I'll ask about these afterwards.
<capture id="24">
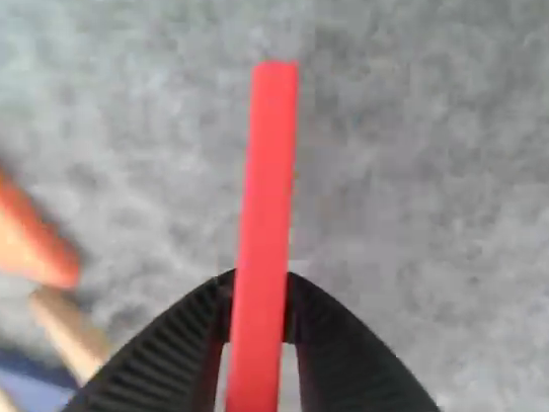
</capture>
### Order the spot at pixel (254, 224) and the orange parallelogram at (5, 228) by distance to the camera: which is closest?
the spot at pixel (254, 224)

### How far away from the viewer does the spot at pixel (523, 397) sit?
about 0.166 m

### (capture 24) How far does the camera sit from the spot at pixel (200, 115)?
about 0.124 m

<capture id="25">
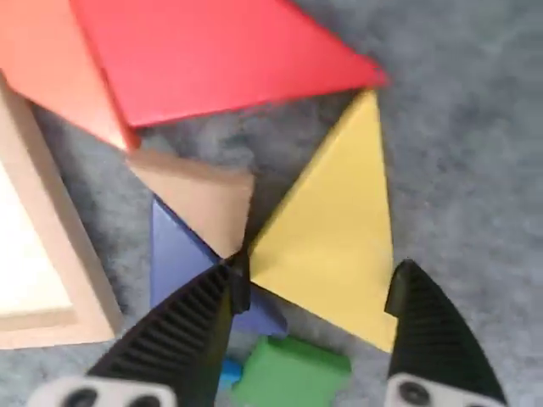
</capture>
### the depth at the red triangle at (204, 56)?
about 0.096 m

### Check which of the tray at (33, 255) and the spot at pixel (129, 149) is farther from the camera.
the tray at (33, 255)

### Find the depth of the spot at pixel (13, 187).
about 0.116 m

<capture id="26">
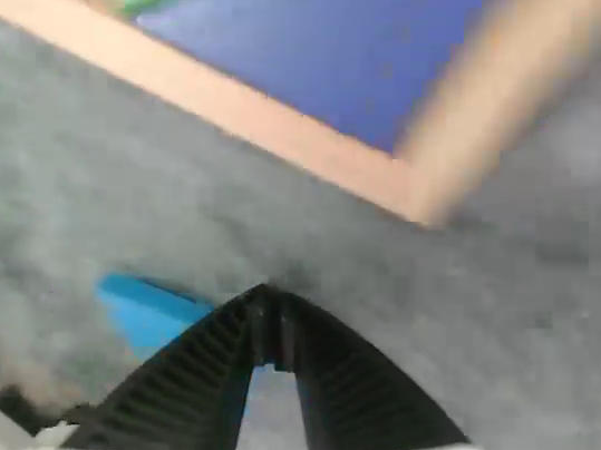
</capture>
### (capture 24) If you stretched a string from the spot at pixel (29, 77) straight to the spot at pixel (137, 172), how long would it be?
about 0.037 m

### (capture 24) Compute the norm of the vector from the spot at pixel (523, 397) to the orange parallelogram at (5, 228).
about 0.185 m

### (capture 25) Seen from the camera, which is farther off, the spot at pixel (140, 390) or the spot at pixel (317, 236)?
the spot at pixel (317, 236)

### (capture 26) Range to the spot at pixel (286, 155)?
about 0.090 m

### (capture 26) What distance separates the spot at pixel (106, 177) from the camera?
about 0.110 m

